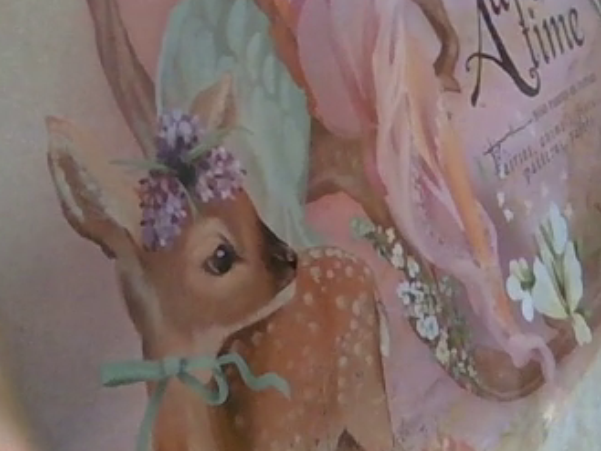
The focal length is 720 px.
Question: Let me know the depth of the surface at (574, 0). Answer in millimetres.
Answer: 196 millimetres.

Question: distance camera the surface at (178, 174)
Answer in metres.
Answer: 0.082 metres.

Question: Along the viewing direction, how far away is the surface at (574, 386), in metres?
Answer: 0.160 metres.

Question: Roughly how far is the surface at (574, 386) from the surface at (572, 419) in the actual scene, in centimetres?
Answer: 21.4 centimetres.

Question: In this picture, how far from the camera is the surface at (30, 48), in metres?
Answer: 0.071 metres.

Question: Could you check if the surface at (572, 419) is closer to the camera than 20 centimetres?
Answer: No.

